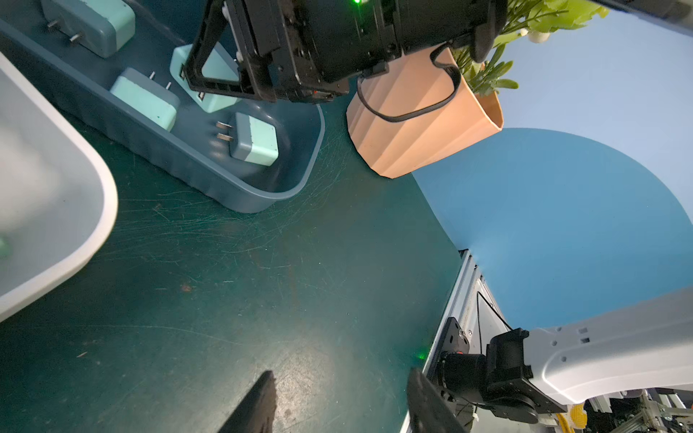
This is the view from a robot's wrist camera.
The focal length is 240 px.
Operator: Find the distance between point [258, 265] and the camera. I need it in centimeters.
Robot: 24.3 cm
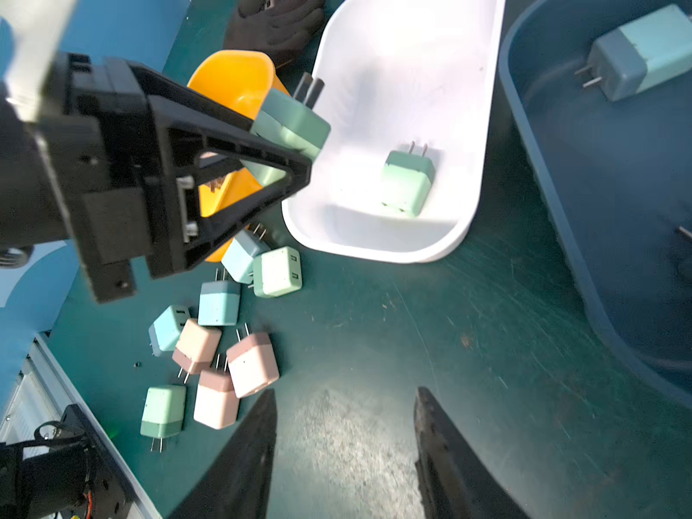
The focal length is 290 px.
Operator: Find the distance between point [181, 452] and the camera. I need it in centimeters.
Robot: 33.1 cm
